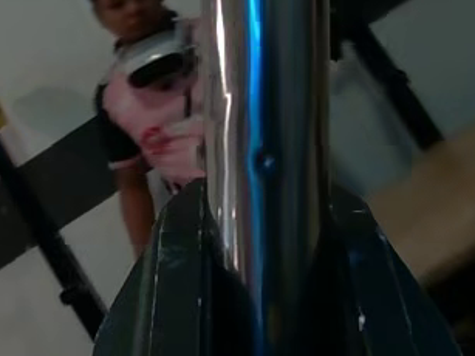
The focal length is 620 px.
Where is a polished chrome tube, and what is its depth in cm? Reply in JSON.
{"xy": [266, 51], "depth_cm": 8.0}
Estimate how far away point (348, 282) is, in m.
0.07
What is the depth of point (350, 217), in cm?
8.6
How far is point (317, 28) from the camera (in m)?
0.08
